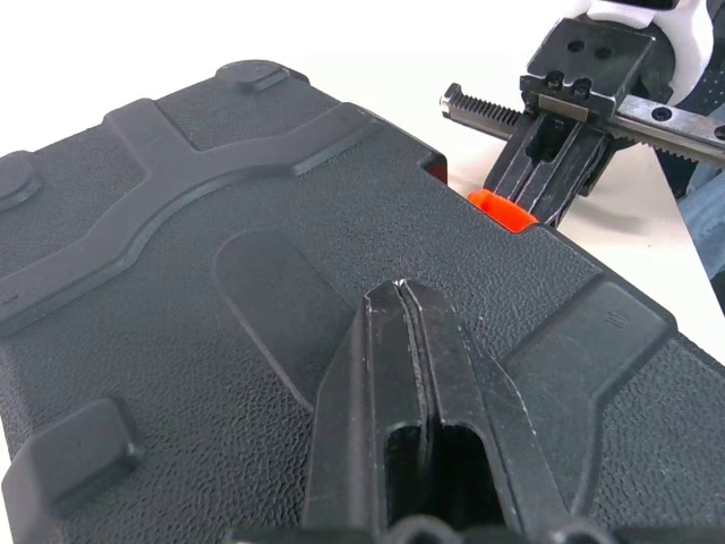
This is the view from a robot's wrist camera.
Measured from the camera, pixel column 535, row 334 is 0.102 m away.
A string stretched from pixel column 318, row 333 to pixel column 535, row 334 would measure 0.050 m.
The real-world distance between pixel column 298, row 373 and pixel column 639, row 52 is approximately 0.156 m.
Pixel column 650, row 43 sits 0.151 m from the camera.
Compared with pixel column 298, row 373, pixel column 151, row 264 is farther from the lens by 0.027 m.
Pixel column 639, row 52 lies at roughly 0.150 m from the camera.
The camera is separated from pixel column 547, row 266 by 0.105 m.
